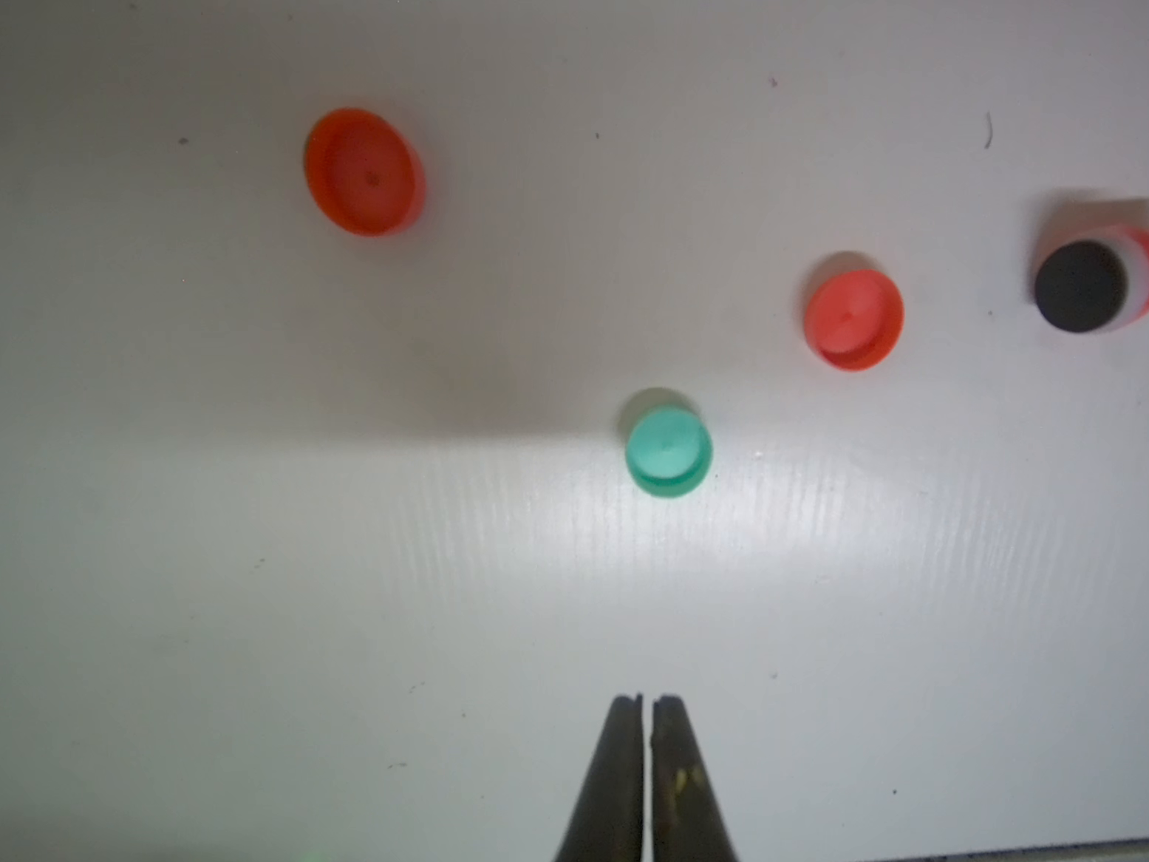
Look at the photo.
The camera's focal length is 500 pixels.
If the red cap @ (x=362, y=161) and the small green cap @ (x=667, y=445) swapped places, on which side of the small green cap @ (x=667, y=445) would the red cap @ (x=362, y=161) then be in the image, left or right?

Right

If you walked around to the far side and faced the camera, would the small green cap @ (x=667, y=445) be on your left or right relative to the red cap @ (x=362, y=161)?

Left

